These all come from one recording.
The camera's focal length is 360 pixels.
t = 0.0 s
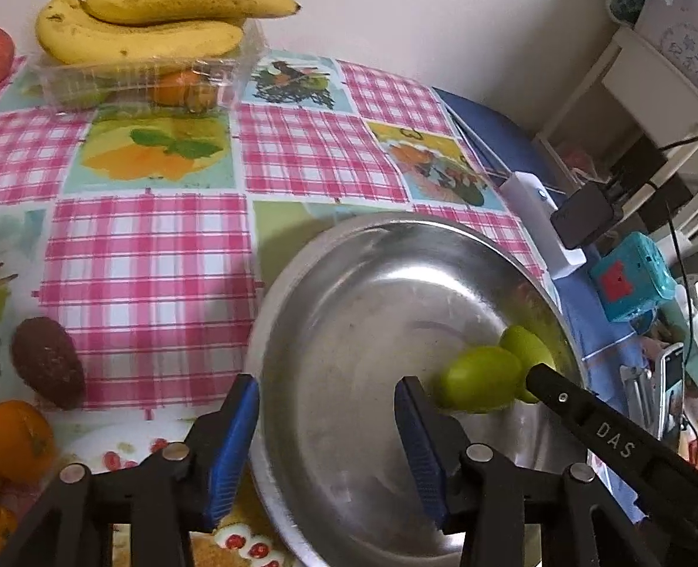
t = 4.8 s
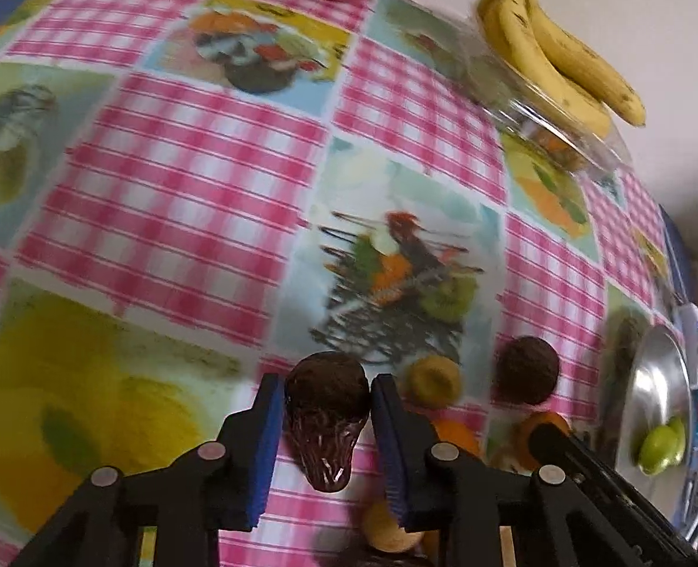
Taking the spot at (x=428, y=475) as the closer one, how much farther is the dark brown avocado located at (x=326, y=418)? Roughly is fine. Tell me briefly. Around 4 cm deeper.
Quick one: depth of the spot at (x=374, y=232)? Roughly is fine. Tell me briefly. It's about 18 cm away.
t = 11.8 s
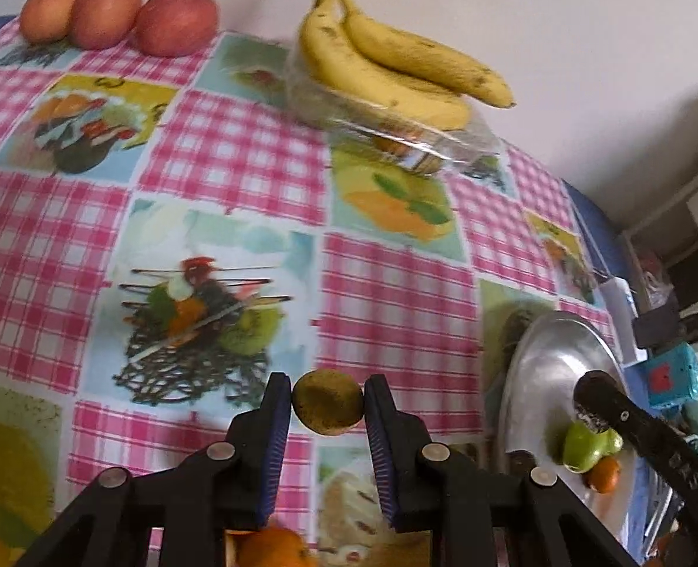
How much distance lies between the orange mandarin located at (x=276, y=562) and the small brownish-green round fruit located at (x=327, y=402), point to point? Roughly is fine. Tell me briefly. Estimated: 8 cm.
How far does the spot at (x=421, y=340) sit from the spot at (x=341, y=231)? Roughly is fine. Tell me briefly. The distance is about 9 cm.
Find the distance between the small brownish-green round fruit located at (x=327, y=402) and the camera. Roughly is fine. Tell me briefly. 11 cm or so.
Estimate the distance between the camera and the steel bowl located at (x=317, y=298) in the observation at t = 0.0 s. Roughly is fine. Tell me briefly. Its depth is about 19 cm.
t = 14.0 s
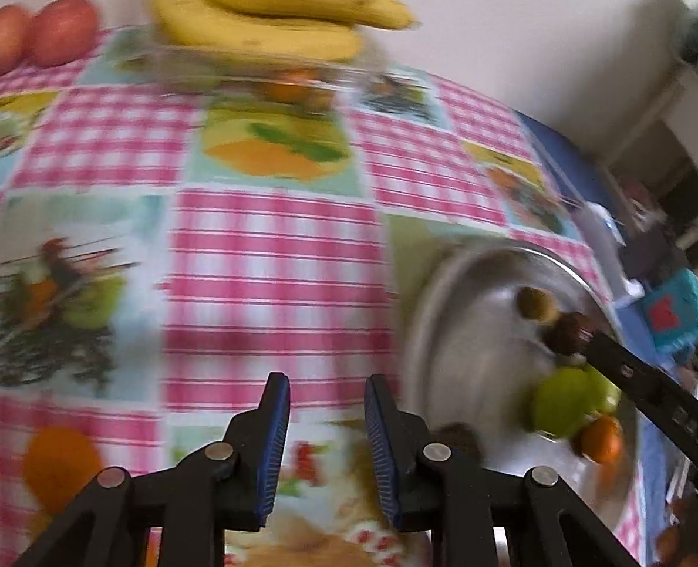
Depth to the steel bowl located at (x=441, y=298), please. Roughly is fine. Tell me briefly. Approximately 18 cm.
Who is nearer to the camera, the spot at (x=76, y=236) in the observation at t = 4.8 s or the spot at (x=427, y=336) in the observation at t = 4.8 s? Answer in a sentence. The spot at (x=76, y=236) in the observation at t = 4.8 s is nearer.
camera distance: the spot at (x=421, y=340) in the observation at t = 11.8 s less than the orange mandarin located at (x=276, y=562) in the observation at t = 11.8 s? no
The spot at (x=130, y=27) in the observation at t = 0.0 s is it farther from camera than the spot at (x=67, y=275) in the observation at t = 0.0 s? yes
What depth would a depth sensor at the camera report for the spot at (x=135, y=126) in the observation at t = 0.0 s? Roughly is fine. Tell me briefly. 22 cm from the camera.
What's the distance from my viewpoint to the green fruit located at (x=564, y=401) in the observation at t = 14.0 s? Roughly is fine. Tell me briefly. The depth is 19 cm.
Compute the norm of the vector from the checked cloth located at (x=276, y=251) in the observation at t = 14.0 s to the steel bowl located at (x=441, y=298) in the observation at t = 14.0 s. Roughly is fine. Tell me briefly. They're about 9 cm apart.
